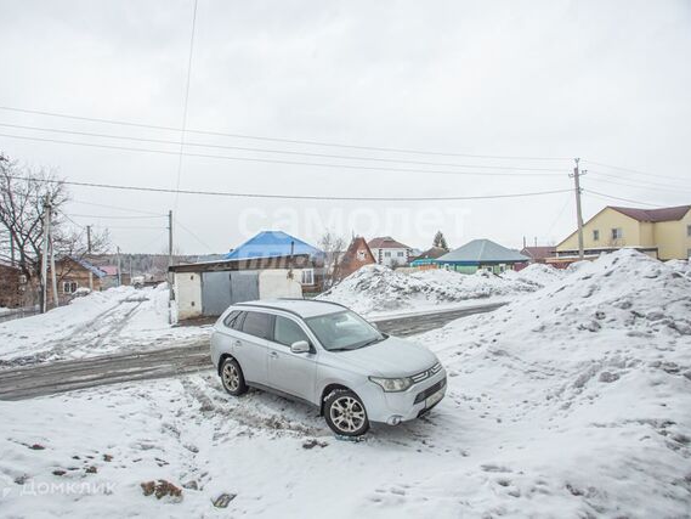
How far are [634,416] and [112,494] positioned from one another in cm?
568

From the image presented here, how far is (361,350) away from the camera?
522 cm

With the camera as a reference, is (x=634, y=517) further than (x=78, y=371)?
No

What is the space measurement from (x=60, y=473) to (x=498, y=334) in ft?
25.1

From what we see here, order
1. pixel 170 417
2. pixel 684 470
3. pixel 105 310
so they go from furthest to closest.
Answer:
1. pixel 105 310
2. pixel 170 417
3. pixel 684 470

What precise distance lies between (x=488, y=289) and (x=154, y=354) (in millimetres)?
20381

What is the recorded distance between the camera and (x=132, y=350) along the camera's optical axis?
11.8m

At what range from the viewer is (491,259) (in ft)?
138

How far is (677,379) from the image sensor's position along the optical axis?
4.98 m

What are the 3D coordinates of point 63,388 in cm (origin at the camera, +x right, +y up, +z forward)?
(-604, -276, 765)

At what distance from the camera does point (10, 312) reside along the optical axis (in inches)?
998

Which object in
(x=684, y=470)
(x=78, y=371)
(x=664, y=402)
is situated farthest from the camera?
(x=78, y=371)

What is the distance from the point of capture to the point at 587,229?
47.6 metres

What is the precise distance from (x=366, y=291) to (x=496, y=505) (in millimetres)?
19694

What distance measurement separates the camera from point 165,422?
18.1ft

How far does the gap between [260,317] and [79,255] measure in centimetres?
3383

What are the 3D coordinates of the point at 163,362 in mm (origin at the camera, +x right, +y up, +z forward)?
(-4934, -2803, 9681)

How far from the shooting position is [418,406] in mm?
4610

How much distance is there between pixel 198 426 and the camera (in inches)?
219

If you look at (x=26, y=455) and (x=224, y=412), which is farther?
(x=224, y=412)

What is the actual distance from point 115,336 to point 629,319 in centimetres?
1710

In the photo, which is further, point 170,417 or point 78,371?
point 78,371

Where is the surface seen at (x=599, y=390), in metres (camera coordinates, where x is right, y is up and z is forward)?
(3.82, -1.97, 5.37)
